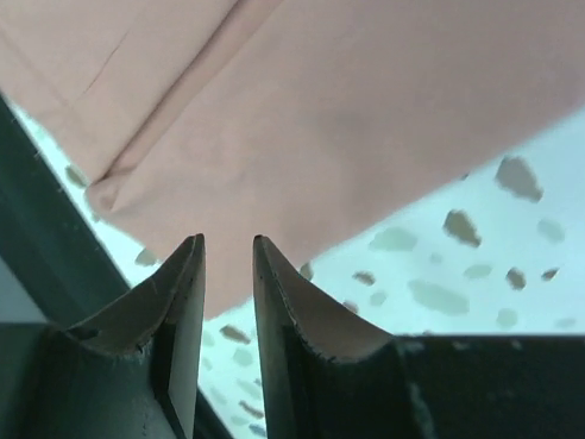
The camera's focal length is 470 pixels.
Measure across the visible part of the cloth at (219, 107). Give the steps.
Actual size ~ 27.1 cm
Edges: (23, 107), (578, 107)
Size in the image = 578 - 23 = 555 px
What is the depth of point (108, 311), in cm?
8.8
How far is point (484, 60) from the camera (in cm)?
16.1
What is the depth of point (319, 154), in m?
0.21
